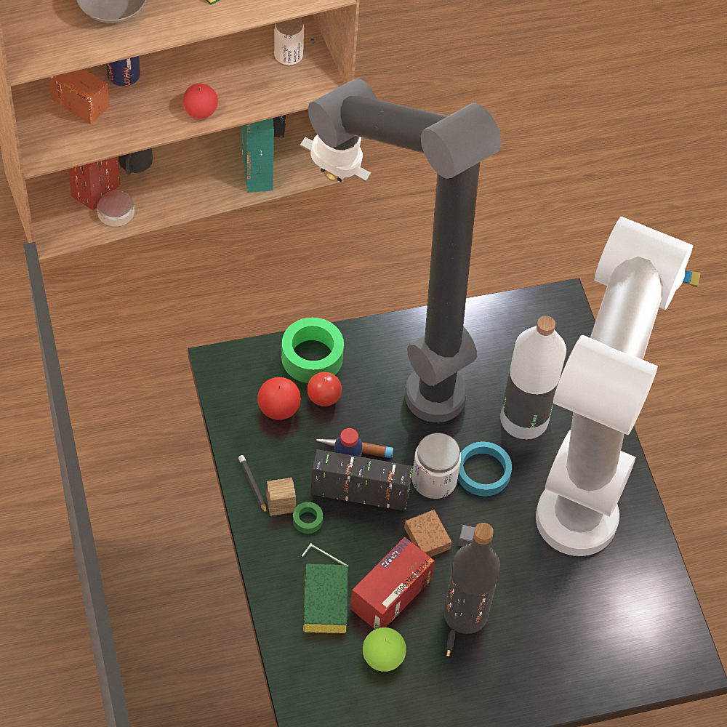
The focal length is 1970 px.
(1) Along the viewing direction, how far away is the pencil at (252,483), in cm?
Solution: 345 cm
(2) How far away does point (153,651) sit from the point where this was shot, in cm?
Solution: 401 cm
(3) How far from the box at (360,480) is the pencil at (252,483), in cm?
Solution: 20 cm
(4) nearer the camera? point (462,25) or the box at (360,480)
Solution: the box at (360,480)
